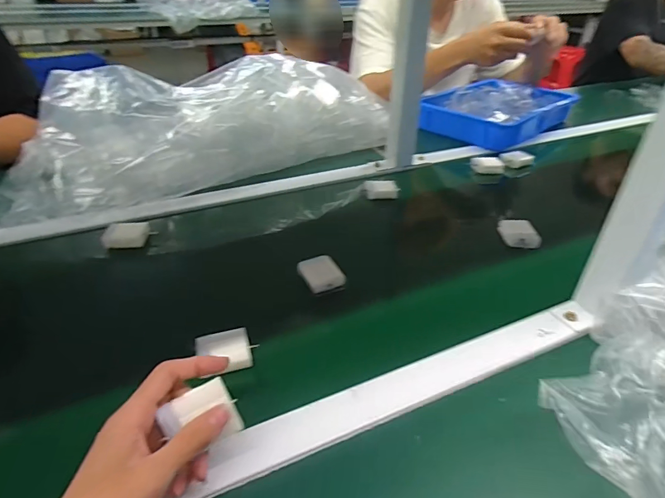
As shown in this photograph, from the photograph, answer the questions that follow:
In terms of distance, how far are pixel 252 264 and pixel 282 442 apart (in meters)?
0.428

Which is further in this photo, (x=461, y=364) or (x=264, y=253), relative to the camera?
(x=264, y=253)

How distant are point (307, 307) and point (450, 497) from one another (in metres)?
0.466

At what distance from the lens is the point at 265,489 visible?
331 mm

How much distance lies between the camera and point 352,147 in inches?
33.52

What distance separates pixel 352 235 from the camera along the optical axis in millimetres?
849

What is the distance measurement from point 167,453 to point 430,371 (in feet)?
0.807

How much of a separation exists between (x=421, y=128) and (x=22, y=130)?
30.70 inches

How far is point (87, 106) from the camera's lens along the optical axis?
0.670 m

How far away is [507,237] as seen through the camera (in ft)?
1.958

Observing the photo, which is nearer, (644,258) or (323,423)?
(323,423)

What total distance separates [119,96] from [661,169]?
2.405 feet

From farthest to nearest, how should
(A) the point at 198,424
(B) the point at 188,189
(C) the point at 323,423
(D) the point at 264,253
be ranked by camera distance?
1. (D) the point at 264,253
2. (B) the point at 188,189
3. (C) the point at 323,423
4. (A) the point at 198,424

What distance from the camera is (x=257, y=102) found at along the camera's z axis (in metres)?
0.709

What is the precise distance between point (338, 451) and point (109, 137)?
746mm

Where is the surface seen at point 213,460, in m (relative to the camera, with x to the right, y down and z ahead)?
(-0.088, 0.158, 0.319)

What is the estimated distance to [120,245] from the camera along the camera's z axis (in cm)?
56.7

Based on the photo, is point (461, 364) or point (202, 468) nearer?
point (202, 468)

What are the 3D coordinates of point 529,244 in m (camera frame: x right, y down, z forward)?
(0.274, -0.006, 0.586)

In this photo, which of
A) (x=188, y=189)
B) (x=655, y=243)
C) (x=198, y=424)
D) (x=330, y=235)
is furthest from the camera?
(x=330, y=235)

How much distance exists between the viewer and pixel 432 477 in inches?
14.31

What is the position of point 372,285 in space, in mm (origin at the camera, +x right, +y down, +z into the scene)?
(79, 72, 839)

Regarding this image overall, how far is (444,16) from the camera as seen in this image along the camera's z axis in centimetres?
110.7
